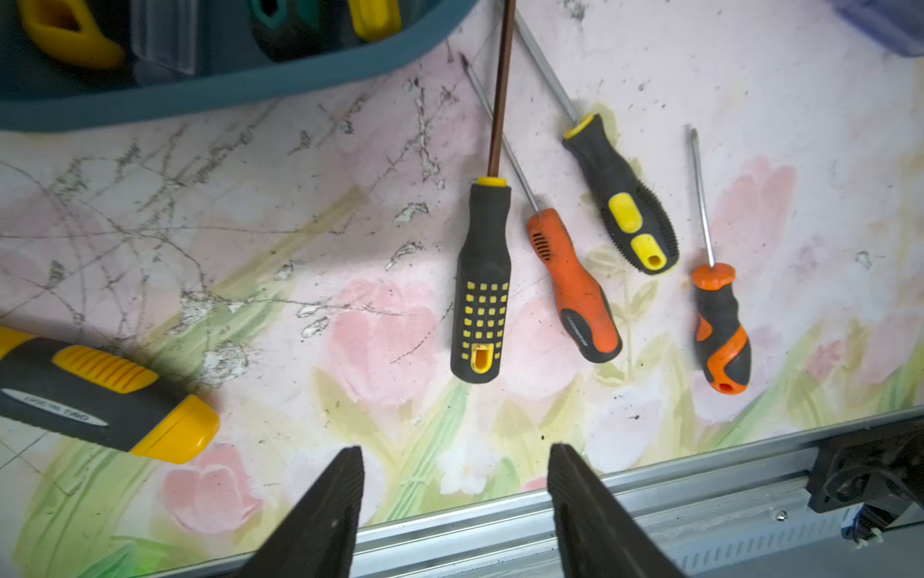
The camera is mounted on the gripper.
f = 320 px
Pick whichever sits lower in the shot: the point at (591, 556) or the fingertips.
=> the point at (591, 556)
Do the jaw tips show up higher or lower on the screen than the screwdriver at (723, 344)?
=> lower
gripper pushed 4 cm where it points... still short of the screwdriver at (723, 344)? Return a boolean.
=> true
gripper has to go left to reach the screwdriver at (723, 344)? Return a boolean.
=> false
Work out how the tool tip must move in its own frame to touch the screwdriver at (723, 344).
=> 15.6 cm right, 2.7 cm down, 9.1 cm forward
